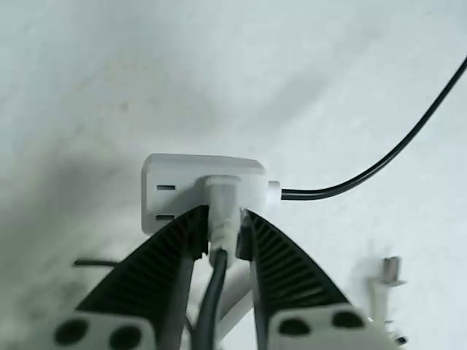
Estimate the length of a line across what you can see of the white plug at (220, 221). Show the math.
Actual size ≈ 1.3 cm
Edge pixels: (208, 222), (240, 221)
Size in the image = √((240 − 208)² + (222 − 221)²) = 32 px
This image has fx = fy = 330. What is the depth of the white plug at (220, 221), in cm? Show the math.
Distance from the camera = focal length × actual size / size in the image = 330 × 1.3 / 32 = 13.4 cm
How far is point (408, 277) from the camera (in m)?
0.23
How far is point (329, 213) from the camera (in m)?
0.22
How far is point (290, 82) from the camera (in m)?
0.22
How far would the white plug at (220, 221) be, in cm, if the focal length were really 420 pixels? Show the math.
Distance from the camera = focal length × actual size / size in the image = 420 × 1.3 / 32 = 17.1 cm
